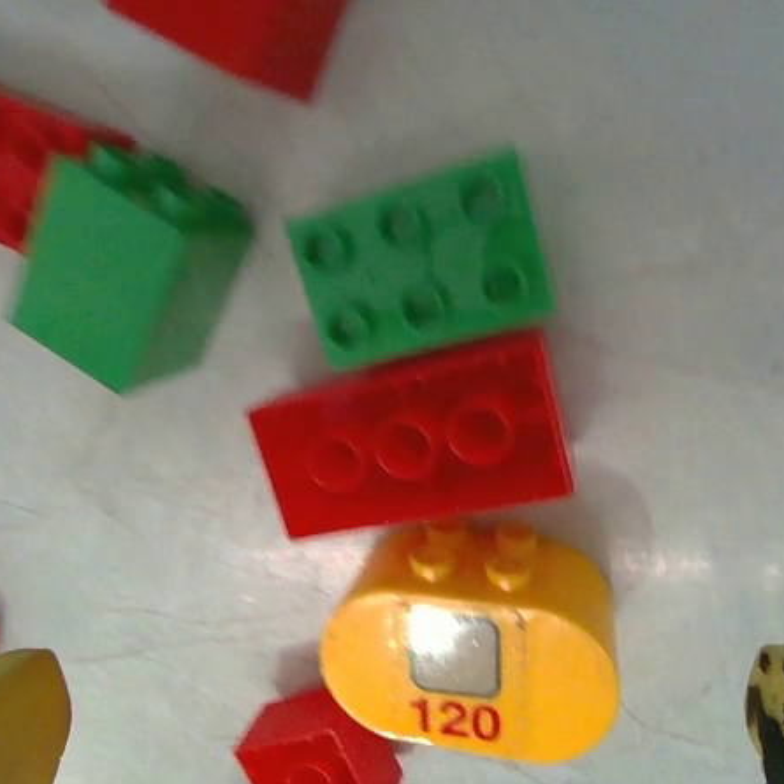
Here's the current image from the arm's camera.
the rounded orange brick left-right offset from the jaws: 14 millimeters right.
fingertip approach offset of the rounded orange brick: 40 millimeters.
